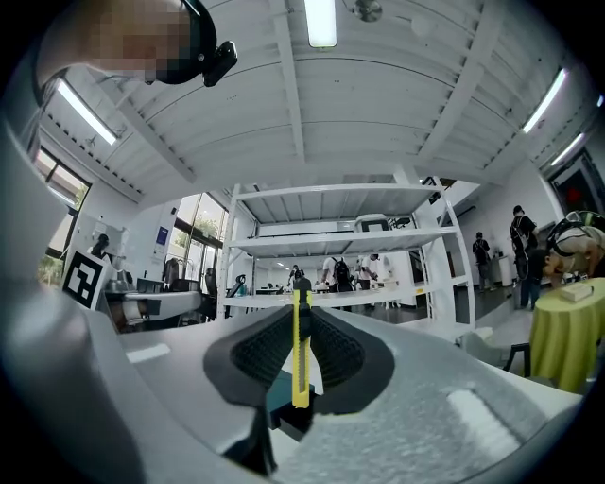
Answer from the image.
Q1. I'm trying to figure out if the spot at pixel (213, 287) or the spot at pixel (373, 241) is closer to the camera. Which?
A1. The spot at pixel (373, 241) is nearer.

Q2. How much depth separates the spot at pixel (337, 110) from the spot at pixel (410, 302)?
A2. Roughly 1.48 meters.

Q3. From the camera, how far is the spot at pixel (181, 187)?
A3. I'd estimate 1.99 meters.

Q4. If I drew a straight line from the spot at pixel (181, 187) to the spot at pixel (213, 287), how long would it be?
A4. Roughly 2.07 meters in a straight line.

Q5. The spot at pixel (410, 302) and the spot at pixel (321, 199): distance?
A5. roughly 3.39 meters

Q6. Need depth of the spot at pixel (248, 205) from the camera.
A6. Close to 1.28 meters.

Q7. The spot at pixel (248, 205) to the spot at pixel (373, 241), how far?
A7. ~1.14 meters

